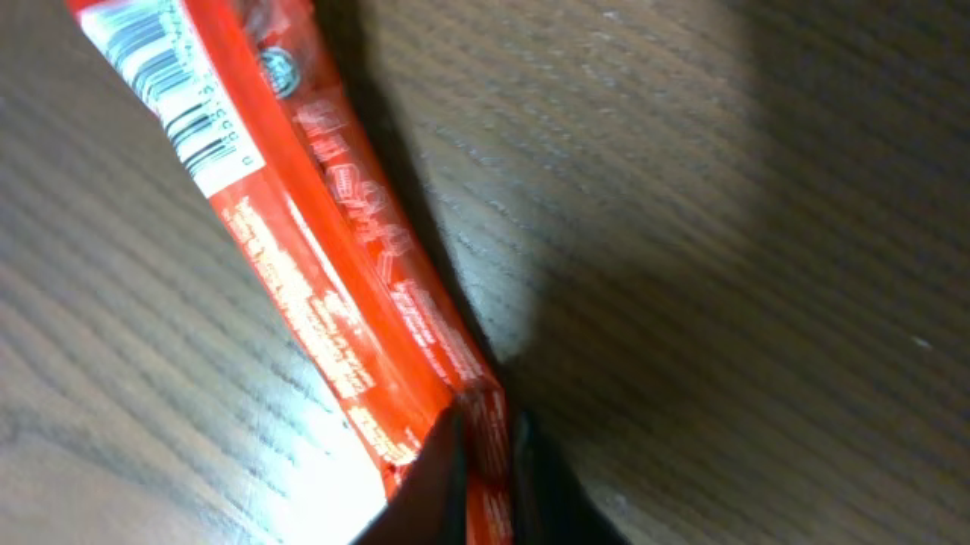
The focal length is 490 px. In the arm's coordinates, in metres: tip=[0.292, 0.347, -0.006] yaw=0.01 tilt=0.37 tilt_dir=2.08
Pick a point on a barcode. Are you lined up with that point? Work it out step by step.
Barcode: pixel (143, 35)
Going straight down, the gripper lands at: (483, 441)
Error right in the picture ≈ -0.047 m
Error up in the picture ≈ 0.071 m
Picture right, in the arm's axes = (cos(yaw), sin(yaw)) = (cos(0.01), sin(0.01)) = (1.000, 0.010)
Picture up, in the arm's axes = (-sin(yaw), cos(yaw)) = (-0.010, 1.000)
Move = error right · picture right + error up · picture up = -0.047 · (1.000, 0.010) + 0.071 · (-0.010, 1.000) = (-0.048, 0.071) m
Goal = tip + move = (0.292, 0.347) + (-0.048, 0.071) = (0.244, 0.418) m
Length of the move = √((-0.048)² + 0.071²) = 0.086 m
Lined up (within 0.02 m)? 0.086 ≥ 0.02, so no
